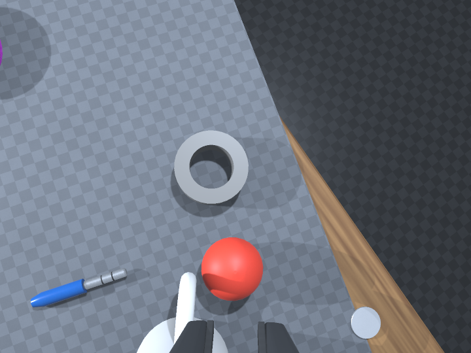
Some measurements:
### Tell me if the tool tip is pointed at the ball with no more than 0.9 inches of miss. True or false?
False.

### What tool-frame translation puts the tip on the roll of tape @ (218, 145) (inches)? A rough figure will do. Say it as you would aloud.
Left one inch, up zero inches and forward six inches.

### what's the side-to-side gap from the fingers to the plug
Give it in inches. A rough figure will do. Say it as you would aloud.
Left four inches.

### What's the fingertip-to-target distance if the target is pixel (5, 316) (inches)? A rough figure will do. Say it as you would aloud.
Eight inches.

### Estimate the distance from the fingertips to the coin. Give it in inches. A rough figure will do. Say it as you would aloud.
Eight inches.

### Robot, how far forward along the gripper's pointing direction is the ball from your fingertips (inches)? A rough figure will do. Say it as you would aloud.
Four inches.

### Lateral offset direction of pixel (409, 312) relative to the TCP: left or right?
Right.

